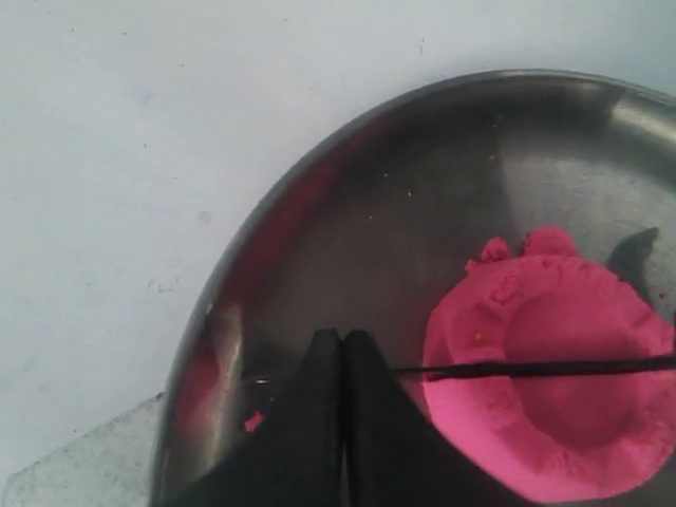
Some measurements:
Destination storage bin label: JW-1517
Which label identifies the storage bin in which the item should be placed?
The item should be placed in the storage bin labelled JW-1517.
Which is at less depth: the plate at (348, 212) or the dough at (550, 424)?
dough
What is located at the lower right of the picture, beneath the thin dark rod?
It is a rounded mass of bright pink, dough-like material.
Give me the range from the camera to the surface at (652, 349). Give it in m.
0.144
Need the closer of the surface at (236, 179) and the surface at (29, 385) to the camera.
surface at (29, 385)
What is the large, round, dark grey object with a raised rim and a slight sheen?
A metal plate or shallow dish
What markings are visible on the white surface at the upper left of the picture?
Small dark specks and faint smudges
